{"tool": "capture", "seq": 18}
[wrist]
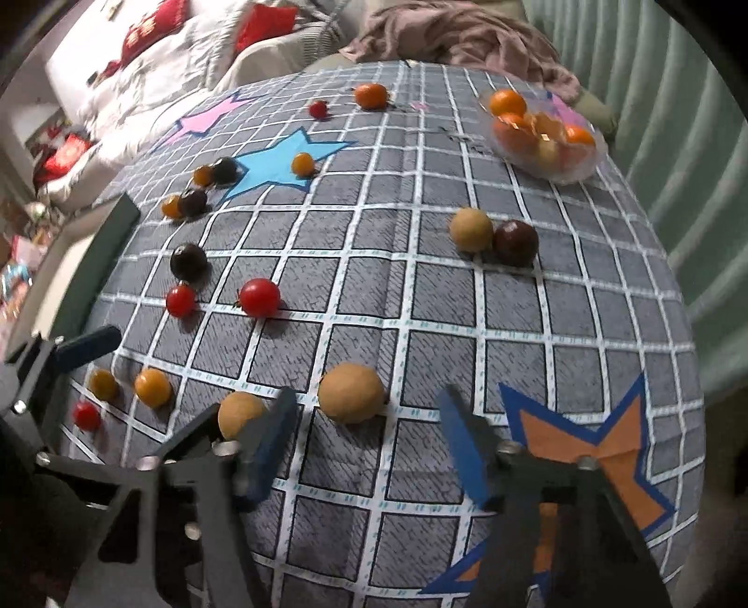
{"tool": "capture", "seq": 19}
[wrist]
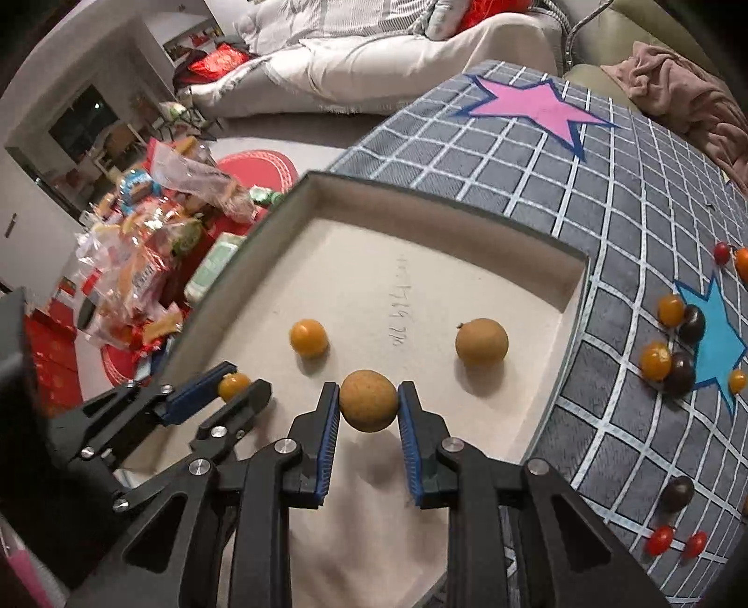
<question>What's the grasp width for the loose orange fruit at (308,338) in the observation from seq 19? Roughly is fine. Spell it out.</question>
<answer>Two centimetres</answer>
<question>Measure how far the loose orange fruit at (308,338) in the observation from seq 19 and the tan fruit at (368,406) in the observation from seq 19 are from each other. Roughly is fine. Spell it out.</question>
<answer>Six centimetres</answer>
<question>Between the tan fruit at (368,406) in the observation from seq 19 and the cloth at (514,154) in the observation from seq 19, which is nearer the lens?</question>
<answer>The tan fruit</answer>
